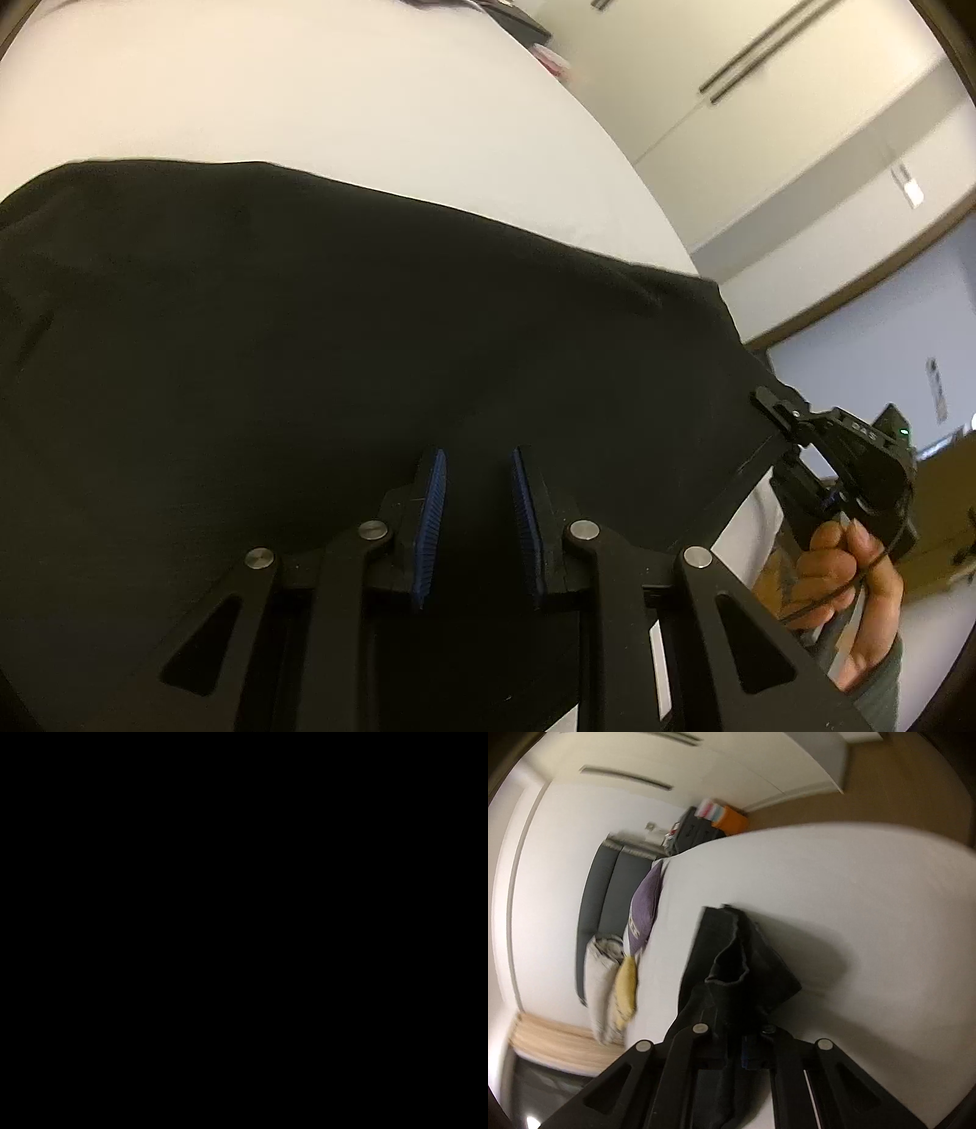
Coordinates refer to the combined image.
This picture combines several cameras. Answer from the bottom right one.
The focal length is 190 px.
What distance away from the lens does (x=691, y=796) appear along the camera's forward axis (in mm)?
1622

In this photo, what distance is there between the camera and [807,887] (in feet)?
0.437

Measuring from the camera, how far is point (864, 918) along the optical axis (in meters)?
0.090

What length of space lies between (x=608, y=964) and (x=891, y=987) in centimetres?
197.6

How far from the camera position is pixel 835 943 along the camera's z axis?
0.105m

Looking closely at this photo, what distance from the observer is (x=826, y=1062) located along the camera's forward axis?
0.056 meters

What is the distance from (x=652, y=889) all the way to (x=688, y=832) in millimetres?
1186

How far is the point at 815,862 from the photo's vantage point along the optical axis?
131 millimetres

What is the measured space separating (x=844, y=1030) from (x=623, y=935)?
91.73 inches

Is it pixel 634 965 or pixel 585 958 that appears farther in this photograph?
pixel 585 958

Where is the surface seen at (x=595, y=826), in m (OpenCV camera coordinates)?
(-1.793, -1.503, 1.571)

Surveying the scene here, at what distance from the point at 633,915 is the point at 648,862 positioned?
1.336 metres

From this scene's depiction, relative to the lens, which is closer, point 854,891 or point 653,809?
point 854,891

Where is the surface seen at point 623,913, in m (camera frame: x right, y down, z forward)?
(-1.297, -0.337, 1.905)

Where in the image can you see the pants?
(732, 964)

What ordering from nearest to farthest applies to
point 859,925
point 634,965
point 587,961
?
point 859,925 < point 634,965 < point 587,961

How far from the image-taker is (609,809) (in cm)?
158.4

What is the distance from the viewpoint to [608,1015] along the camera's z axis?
1.633m
